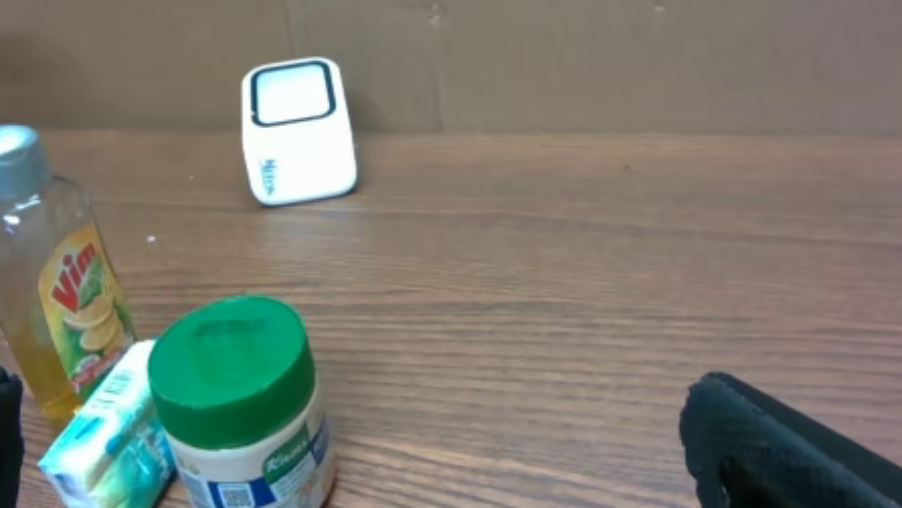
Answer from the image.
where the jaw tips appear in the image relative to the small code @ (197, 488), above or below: above
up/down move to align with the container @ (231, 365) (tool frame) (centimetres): 10.8 down
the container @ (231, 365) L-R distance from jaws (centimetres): 5.6 left
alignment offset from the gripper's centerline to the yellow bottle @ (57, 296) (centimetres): 14.6 left, 11.0 down
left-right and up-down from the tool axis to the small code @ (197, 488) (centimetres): 7.1 left, 15.7 down
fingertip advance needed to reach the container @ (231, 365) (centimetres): 12.9
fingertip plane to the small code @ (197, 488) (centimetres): 11.2
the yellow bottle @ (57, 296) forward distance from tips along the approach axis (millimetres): 176
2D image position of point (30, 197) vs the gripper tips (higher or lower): higher
